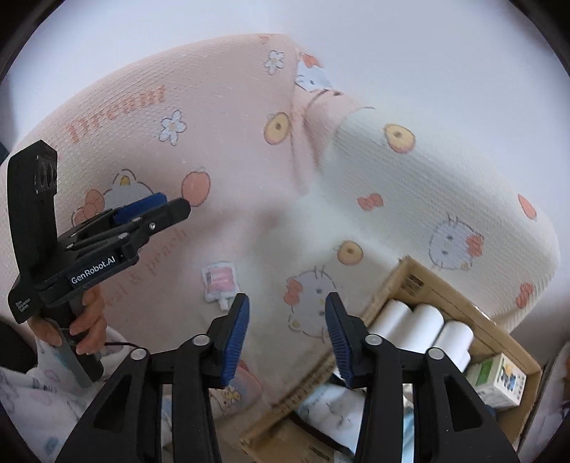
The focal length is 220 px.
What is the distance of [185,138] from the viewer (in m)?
0.332

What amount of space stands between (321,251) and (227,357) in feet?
1.289

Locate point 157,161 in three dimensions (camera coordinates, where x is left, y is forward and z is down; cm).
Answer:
(22.2, 31.9, -13.8)

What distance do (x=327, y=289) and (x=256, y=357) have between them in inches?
7.18

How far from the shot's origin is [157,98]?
0.272 metres

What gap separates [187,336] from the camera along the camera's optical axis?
35.9 cm

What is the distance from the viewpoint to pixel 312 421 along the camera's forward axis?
0.225 metres

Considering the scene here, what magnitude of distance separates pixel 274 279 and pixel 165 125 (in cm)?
35.5

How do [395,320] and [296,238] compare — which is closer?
[395,320]

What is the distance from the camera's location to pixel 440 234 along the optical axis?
0.322 meters

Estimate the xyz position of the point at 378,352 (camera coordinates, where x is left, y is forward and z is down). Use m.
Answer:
(-0.034, 0.067, 0.041)

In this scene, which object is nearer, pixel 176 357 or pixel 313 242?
pixel 176 357

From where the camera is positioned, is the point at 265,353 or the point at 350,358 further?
the point at 265,353

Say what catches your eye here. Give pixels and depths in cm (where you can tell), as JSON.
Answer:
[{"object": "pale wall", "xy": [427, 53]}, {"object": "cardboard box", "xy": [409, 281], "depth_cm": 22.2}]

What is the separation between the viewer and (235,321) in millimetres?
93

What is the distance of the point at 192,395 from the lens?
50 millimetres

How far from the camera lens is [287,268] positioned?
0.436 m

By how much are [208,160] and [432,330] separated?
43.5 cm
